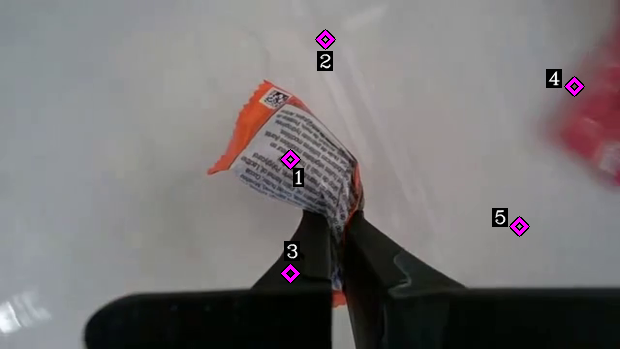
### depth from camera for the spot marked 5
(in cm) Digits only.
16.7

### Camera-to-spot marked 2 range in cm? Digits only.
15.0

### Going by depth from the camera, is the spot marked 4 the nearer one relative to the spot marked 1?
nope

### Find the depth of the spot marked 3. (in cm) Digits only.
6.3

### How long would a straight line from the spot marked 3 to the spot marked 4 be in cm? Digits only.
18.7

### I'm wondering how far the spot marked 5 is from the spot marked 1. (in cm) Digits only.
14.4

